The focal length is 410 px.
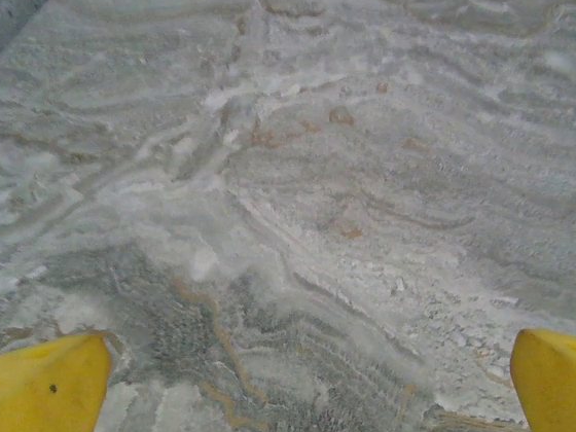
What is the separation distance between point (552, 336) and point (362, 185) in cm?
12.0

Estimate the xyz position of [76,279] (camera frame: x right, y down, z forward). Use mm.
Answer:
(-91, 27, 176)

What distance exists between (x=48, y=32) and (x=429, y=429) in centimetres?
33.9

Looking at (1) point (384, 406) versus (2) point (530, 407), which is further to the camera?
(1) point (384, 406)

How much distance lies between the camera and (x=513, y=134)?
0.673ft

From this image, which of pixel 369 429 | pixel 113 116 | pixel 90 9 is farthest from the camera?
pixel 90 9

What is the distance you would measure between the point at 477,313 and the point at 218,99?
0.176 meters

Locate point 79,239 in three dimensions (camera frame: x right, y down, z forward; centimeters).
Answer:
(-9.6, 1.1, 18.8)

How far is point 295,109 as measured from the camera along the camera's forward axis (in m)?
0.227

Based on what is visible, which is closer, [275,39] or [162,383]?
[162,383]

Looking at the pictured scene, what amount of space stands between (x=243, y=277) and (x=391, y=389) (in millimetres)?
72

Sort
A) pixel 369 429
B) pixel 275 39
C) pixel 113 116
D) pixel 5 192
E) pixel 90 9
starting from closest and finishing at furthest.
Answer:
pixel 369 429 → pixel 5 192 → pixel 113 116 → pixel 275 39 → pixel 90 9

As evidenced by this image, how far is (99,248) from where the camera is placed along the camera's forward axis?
0.184 m

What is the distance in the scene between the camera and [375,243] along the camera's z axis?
175 millimetres

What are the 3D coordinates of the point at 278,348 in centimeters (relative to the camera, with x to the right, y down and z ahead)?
(-0.4, 5.0, 15.4)

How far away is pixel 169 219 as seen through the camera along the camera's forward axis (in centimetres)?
19.1

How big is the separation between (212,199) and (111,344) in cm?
7.5

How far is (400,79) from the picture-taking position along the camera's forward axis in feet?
0.772

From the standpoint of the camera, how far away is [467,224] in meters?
0.177

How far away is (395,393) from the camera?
14.2 centimetres

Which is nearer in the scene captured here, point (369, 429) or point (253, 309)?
point (369, 429)

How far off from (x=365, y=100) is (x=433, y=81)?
4.4 centimetres

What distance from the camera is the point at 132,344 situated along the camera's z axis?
0.159 meters
